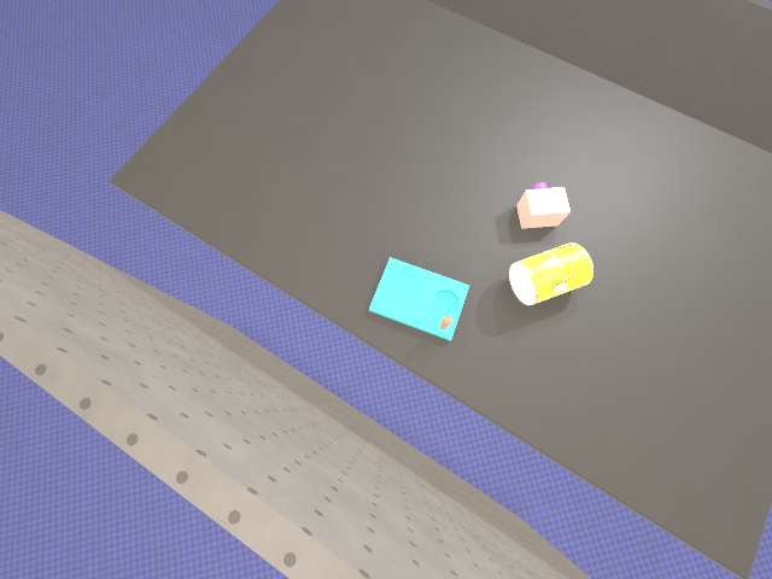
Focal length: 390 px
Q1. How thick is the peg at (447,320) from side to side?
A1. about 0.6 inches

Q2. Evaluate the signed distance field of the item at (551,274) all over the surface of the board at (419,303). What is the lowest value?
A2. about 2.7 inches

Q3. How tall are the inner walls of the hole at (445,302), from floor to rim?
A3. about 0.4 inches

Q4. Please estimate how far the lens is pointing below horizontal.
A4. about 73°

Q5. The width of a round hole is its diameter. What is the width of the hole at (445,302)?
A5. about 1.8 inches

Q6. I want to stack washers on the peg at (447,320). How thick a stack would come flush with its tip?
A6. about 1.6 inches

